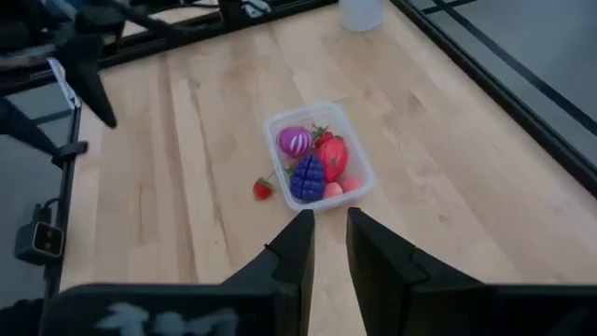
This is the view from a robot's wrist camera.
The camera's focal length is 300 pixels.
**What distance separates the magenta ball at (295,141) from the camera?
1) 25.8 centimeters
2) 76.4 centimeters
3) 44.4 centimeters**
3) 44.4 centimeters

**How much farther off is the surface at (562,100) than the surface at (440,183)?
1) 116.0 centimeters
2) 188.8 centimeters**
1) 116.0 centimeters

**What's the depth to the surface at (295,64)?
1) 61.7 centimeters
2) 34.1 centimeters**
1) 61.7 centimeters

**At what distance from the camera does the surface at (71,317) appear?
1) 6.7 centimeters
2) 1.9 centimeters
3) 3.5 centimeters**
3) 3.5 centimeters

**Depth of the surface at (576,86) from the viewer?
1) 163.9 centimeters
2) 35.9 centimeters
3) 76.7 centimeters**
1) 163.9 centimeters

